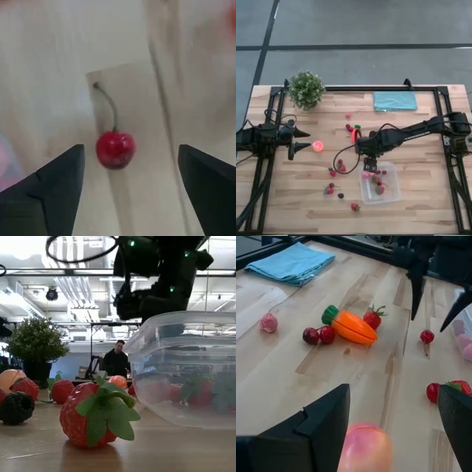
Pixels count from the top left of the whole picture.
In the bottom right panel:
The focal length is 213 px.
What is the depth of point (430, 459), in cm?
23.4
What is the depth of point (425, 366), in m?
0.353
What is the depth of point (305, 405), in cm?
25.0
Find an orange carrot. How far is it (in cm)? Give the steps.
Location: (352, 328)
Edge pixels: (323, 313), (376, 339)
Span in pixels = √((376 - 323)² + (339 - 313)²) = 59 px
Real span ≈ 9.6 cm
Distance = focal length × real span / span in pixels = 213 × 9.6 / 59 = 34.7 cm
